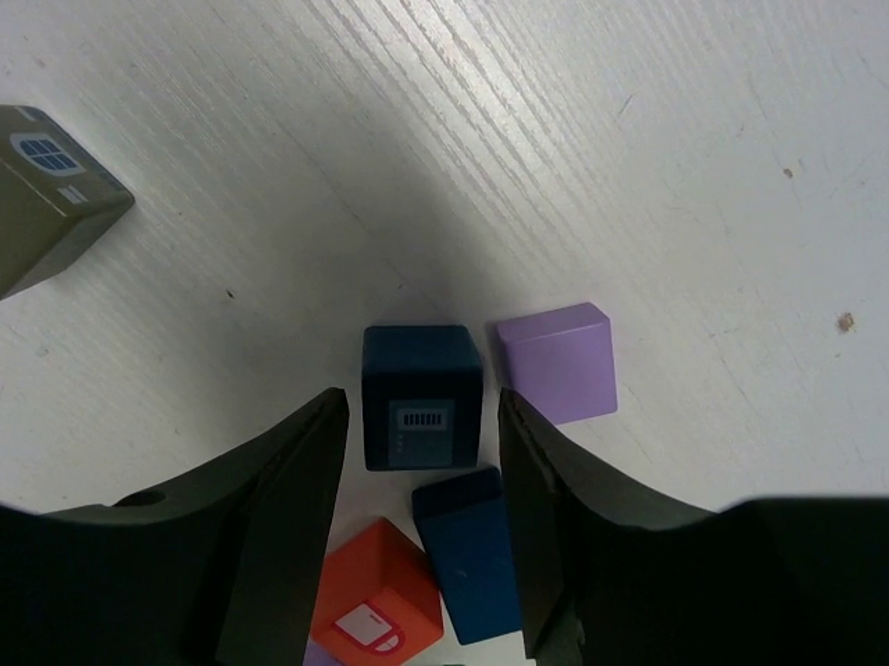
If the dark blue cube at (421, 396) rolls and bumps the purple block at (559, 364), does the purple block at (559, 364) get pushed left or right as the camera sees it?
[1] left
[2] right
[2] right
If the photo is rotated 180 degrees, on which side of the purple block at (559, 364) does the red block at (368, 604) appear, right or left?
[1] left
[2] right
[2] right
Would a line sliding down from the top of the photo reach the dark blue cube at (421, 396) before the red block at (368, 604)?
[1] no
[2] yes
[2] yes
